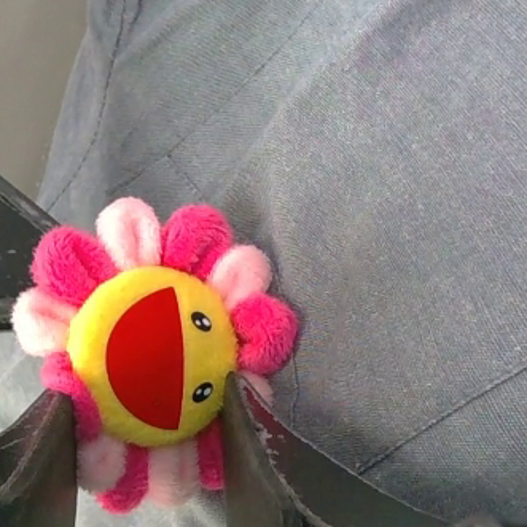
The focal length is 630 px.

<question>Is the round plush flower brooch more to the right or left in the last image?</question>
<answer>left</answer>
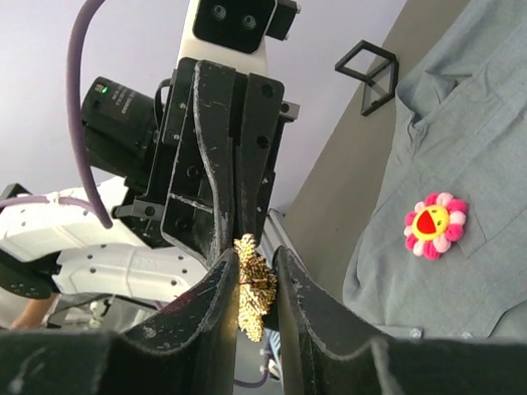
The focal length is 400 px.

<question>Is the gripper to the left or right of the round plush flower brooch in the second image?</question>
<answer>left</answer>
